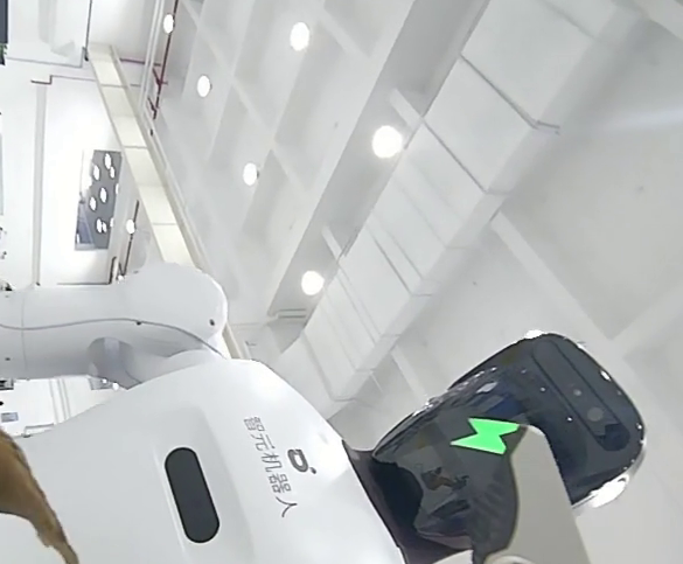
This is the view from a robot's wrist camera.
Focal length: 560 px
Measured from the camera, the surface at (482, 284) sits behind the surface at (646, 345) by 1.1 meters.
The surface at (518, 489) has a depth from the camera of 0.1 meters.
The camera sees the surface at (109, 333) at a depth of 0.5 meters.
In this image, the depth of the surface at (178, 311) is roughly 0.5 meters.
